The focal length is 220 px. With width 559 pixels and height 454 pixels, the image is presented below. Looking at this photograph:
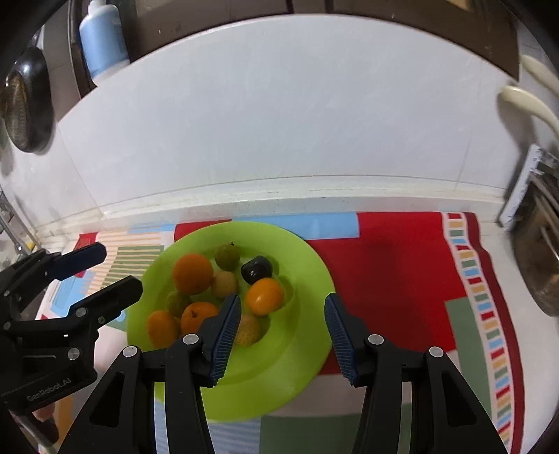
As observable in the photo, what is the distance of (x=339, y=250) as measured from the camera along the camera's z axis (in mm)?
230

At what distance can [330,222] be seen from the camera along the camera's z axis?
0.247m

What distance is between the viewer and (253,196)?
25.1cm

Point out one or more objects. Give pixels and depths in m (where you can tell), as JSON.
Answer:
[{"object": "patterned mat", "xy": [402, 265], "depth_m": 0.207}, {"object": "blue bottle", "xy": [103, 38]}, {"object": "small orange", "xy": [265, 296], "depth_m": 0.173}, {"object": "plate", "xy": [307, 349], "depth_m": 0.152}]

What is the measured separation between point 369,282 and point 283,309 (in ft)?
0.296

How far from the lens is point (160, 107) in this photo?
0.173 meters

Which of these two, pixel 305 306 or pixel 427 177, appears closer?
pixel 305 306

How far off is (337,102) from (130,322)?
0.309 meters

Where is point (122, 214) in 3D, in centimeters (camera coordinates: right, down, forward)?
(-26.1, -4.2, 27.8)

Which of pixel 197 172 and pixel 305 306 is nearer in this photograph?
pixel 305 306

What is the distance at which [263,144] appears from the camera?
8.37 inches

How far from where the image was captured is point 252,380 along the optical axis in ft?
0.472

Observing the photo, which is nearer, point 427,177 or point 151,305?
point 151,305

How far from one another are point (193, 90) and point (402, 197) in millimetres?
264

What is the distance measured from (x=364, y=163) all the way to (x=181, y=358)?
242 millimetres

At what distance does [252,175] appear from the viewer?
0.242 meters

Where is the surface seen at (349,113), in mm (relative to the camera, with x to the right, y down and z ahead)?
(66, -126, 180)

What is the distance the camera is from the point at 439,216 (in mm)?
229
